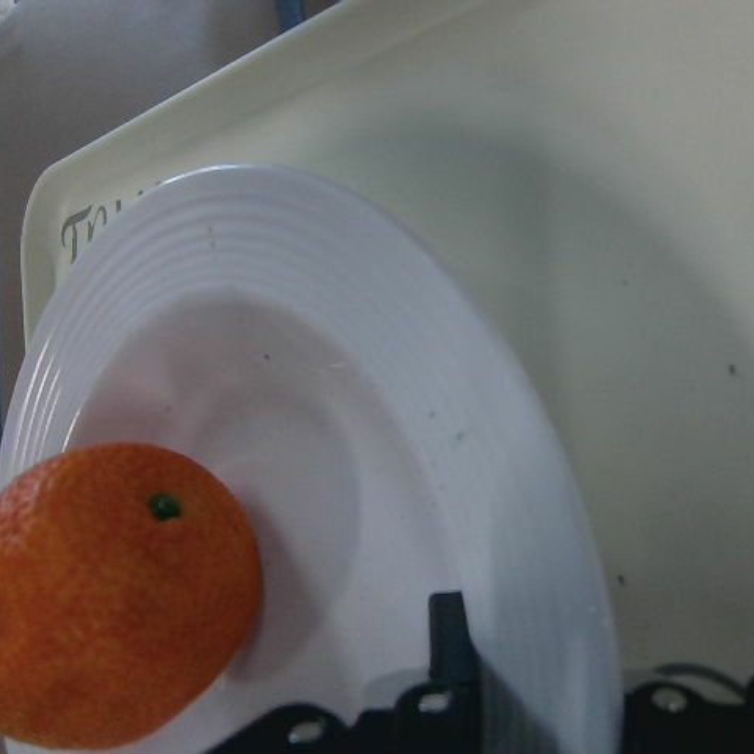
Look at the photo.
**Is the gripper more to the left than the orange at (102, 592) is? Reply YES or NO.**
NO

